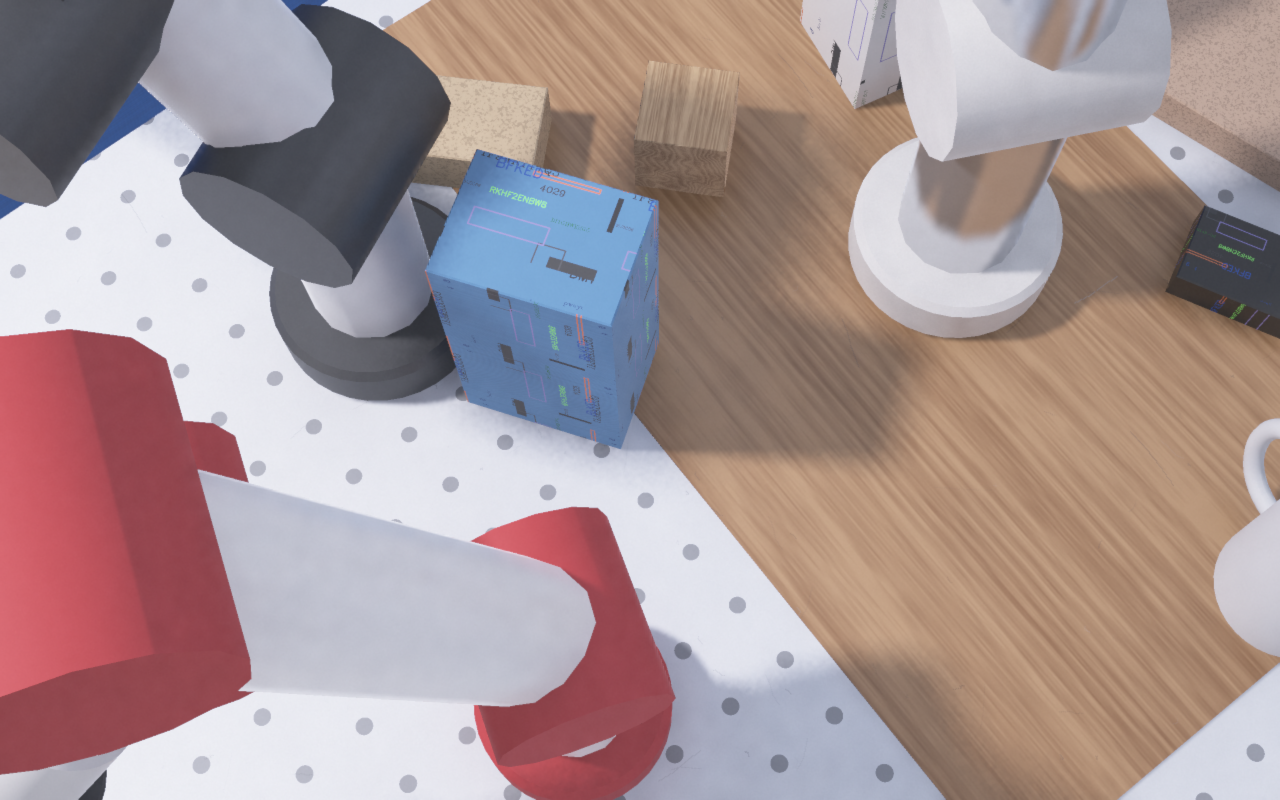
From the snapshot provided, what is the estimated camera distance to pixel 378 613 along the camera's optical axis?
436 millimetres

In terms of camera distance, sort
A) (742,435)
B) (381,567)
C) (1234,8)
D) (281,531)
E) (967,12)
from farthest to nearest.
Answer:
(1234,8) > (742,435) > (967,12) > (381,567) > (281,531)

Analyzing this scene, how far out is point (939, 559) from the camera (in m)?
0.791

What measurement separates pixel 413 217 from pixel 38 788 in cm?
32.7

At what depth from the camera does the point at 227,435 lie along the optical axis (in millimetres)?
520

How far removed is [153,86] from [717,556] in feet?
1.185

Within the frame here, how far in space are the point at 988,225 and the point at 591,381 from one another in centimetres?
21.3

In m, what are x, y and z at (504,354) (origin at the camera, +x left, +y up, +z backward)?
(0.065, 0.022, -0.739)

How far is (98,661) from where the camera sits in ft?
1.029

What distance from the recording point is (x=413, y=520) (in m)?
0.803

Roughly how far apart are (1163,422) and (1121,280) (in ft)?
0.278

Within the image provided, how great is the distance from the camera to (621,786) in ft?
2.368

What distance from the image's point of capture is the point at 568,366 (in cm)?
72.5

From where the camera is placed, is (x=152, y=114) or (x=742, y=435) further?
(x=152, y=114)

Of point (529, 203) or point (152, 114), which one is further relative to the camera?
point (152, 114)

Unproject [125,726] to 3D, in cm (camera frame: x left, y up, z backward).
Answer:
(12.1, -7.7, -36.0)

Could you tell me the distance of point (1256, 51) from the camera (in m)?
0.870
